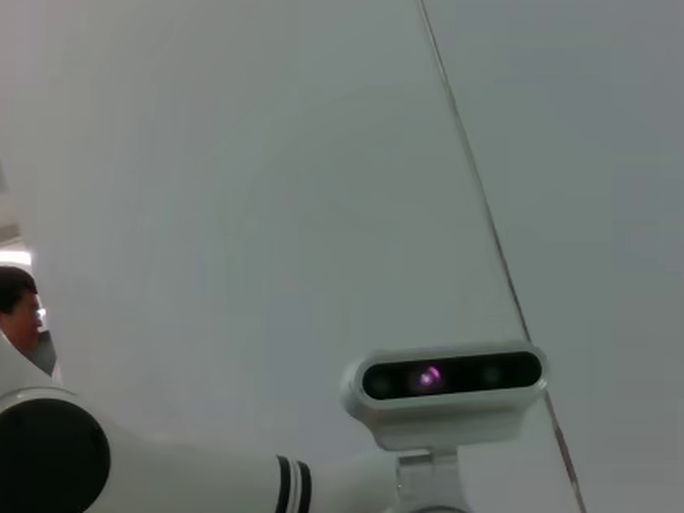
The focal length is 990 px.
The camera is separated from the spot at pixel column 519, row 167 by 76 cm.
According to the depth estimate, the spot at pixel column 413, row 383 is 46 cm from the camera.
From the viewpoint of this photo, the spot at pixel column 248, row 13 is 81 cm away.
